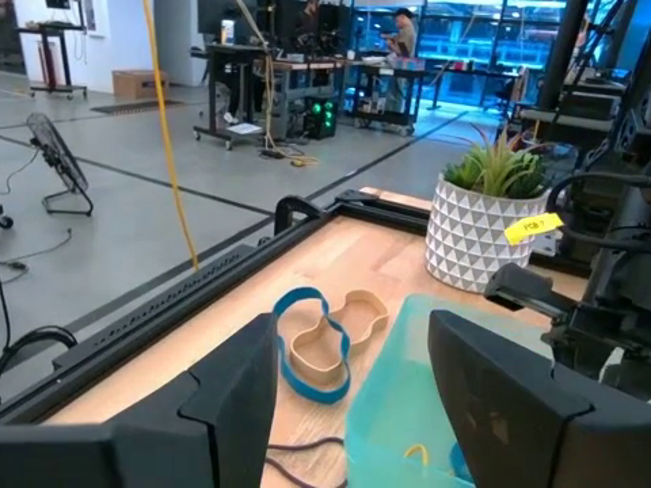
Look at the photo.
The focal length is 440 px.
Vertically, in the gripper's view, how far is the shallow translucent teal plastic bin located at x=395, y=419 from the jaws' center line in centimetres? No need to be exact. Return JSON. Use signs: + is down.
=> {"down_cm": 19}
What's the distance from my viewpoint to the shallow translucent teal plastic bin in centimetres? No need to be exact. Return JSON.
=> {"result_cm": 35}
Is the shallow translucent teal plastic bin positioned to the left or right of the gripper in this frame? Return JSON.
=> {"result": "right"}
